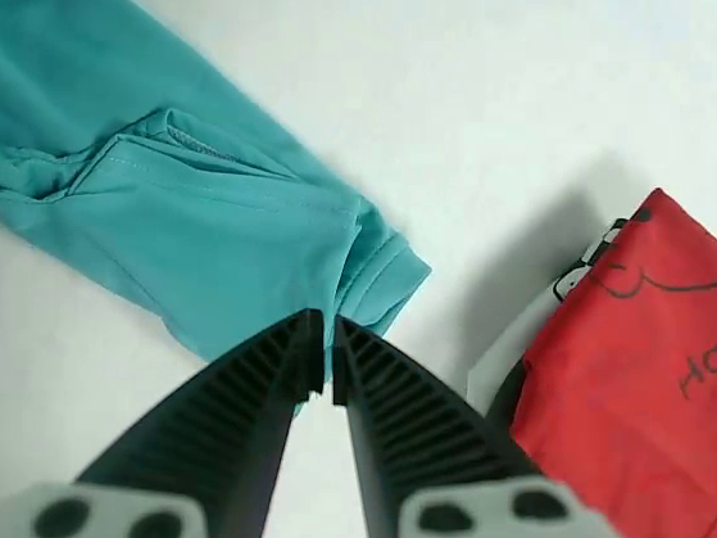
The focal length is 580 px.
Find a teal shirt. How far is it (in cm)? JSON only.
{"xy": [125, 168], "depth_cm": 26.8}
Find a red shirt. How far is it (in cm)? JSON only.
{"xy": [649, 374], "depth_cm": 26.9}
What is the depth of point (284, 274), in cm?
28.3
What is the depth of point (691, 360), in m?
0.28
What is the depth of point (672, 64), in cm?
33.0
